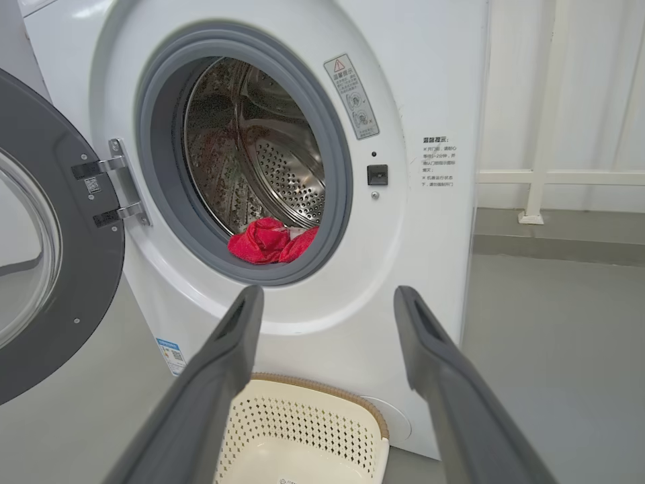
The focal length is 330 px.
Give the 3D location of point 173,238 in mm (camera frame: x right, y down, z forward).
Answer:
(-240, -6, 523)

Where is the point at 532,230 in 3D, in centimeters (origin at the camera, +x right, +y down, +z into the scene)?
(62.8, -3.5, 98.1)

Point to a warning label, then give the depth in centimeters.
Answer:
[351,95], 32.0 centimeters

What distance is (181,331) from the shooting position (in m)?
0.605

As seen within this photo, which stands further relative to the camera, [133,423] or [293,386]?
[133,423]

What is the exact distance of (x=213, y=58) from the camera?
14.70 inches

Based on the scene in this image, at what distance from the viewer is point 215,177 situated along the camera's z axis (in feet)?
2.347

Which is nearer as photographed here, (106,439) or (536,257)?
(106,439)

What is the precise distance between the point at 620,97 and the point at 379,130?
3.094ft

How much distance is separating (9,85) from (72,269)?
0.240 meters

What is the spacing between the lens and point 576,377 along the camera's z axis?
0.597m

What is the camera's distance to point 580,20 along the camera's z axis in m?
0.810

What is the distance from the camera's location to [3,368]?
15.57 inches

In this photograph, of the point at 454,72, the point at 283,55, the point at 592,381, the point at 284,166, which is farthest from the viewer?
the point at 284,166

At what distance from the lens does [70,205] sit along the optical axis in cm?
43.1

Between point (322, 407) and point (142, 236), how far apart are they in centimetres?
40.2

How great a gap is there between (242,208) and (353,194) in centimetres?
44.7

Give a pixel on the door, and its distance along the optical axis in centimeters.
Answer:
(90, 289), 46.9 centimeters

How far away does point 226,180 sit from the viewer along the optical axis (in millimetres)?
742
